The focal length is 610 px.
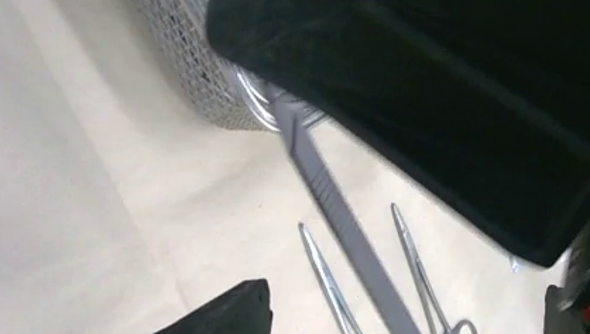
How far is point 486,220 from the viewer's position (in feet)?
0.330

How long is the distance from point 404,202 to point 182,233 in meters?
0.160

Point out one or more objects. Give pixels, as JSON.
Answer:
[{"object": "handle", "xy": [360, 248]}]

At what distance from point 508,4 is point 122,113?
0.259m

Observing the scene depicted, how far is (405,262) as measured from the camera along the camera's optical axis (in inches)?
16.53

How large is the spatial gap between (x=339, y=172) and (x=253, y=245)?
0.247 feet

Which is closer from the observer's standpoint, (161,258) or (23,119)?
(23,119)

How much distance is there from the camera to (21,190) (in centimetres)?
29.7

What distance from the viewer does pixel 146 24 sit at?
319 mm

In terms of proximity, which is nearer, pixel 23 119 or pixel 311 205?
pixel 23 119

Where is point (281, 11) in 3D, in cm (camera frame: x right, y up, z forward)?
(-0.2, 2.8, 11.4)

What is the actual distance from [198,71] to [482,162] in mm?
217

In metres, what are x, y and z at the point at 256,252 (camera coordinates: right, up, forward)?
(-0.021, -0.049, 0.356)

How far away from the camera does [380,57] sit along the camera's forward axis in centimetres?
10.7

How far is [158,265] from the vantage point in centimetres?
32.6

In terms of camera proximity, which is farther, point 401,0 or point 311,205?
point 311,205

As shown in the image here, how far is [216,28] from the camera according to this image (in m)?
0.124

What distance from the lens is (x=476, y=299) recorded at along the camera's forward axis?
45.6cm
